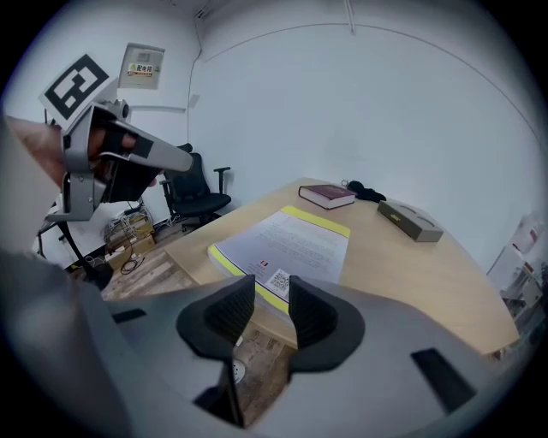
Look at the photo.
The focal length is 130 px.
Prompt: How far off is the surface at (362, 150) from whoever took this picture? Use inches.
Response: roughly 28.8in

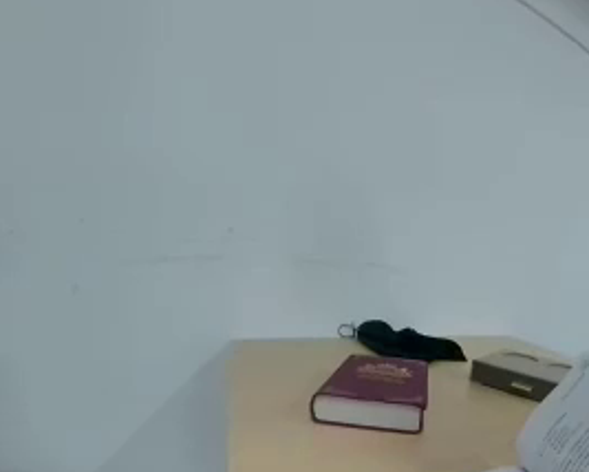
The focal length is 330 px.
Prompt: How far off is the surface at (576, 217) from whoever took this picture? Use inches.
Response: roughly 44.6in

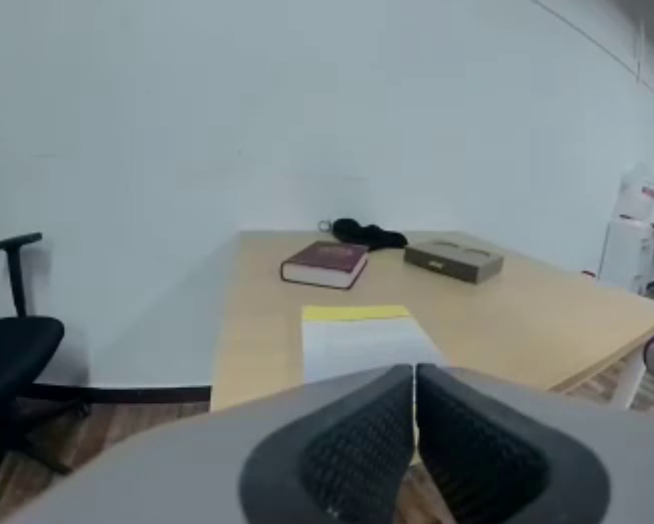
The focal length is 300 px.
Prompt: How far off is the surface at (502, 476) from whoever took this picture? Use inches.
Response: roughly 2.4in

